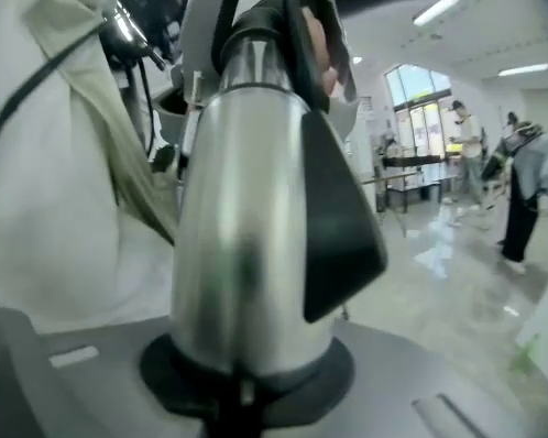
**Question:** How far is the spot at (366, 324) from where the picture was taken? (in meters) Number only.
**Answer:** 0.89

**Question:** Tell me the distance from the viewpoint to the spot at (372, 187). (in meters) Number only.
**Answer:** 2.60

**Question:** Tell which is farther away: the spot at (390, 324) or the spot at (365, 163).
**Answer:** spot at (365, 163)

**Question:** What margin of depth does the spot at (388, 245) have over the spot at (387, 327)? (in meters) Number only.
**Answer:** 0.84

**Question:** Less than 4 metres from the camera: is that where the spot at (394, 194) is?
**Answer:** Yes.

